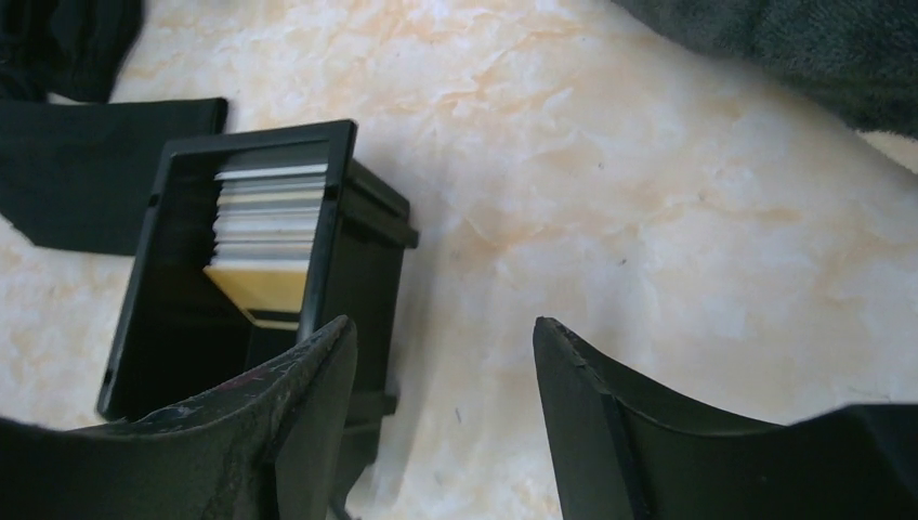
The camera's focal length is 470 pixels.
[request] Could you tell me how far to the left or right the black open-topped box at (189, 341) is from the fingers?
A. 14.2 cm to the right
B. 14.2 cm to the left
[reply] B
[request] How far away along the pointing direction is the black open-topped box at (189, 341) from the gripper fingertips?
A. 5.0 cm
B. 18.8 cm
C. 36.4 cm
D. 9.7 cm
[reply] A
